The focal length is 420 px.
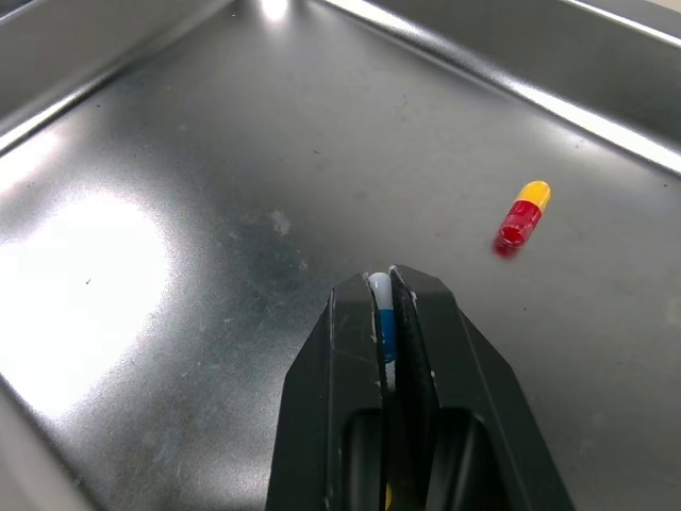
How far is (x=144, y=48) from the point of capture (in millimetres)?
155

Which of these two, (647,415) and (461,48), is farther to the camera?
(461,48)

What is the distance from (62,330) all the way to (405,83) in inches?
4.99

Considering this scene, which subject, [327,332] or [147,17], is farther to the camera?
[147,17]

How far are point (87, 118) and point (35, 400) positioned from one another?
0.093 metres

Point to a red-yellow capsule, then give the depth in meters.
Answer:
[524,213], 0.109 meters

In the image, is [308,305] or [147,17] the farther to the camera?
[147,17]

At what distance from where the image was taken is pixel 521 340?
0.099 meters

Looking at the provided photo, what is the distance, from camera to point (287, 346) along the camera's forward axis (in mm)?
100

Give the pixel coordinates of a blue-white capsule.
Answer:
(383, 320)

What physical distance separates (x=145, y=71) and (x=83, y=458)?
0.421ft

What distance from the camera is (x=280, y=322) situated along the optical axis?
10.3 cm

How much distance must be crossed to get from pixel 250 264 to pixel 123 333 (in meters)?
0.036

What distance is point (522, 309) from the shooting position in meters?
0.102

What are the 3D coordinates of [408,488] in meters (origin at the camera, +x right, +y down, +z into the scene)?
(0.013, 0.047, 0.083)

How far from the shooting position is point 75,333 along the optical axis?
0.338ft

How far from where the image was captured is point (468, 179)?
12.2cm

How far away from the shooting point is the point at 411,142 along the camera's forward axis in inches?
5.09

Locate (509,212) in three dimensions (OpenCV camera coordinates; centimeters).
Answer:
(4.7, -1.2, 11.5)
